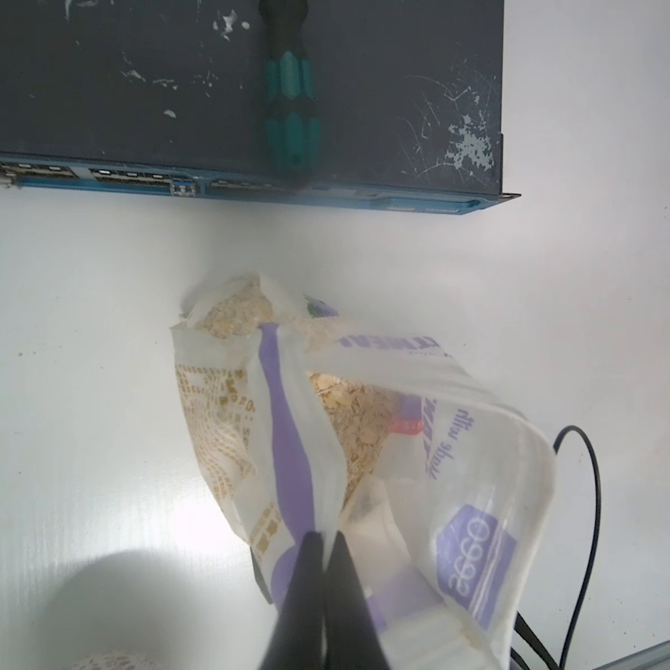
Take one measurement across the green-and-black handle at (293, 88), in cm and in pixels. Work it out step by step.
Physical span ≈ 2.5 cm
Endpoints: (267, 90), (313, 87)
Apparent span = √((313 − 267)² + (90 − 87)²) = 46 px
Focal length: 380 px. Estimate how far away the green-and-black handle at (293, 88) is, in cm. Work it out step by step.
Depth = focal length × physical span / apparent span = 380 × 2.5 / 46 = 20.7 cm
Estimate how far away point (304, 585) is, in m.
0.074
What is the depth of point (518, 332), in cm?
34.5
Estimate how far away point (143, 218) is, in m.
0.249
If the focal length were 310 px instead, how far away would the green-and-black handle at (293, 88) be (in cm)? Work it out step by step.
Depth = focal length × physical span / apparent span = 310 × 2.5 / 46 = 16.8 cm
